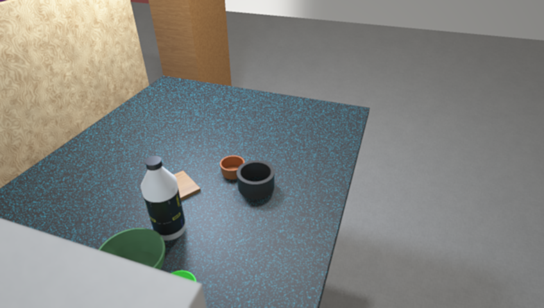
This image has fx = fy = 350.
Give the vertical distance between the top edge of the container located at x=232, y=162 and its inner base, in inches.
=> 1.1 inches
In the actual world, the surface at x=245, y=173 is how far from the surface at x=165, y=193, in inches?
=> 10.2 inches
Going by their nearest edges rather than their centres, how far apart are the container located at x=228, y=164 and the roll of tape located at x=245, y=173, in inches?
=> 0.3 inches
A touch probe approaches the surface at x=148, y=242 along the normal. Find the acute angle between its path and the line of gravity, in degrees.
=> 66°
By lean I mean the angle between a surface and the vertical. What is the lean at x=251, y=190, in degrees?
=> 0°
